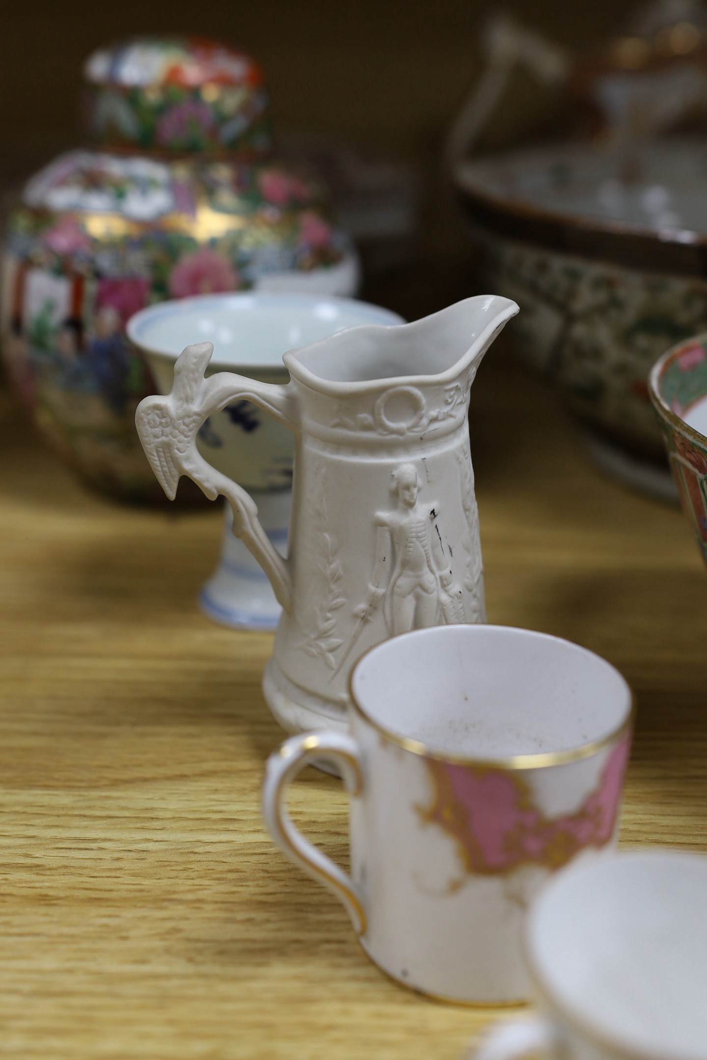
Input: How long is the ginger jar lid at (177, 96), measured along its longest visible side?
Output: ~5.9 cm
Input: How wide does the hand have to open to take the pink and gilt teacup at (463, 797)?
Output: ~8.0 cm
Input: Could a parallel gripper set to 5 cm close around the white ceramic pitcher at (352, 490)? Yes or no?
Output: no
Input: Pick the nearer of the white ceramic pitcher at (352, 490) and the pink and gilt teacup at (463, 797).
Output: the pink and gilt teacup
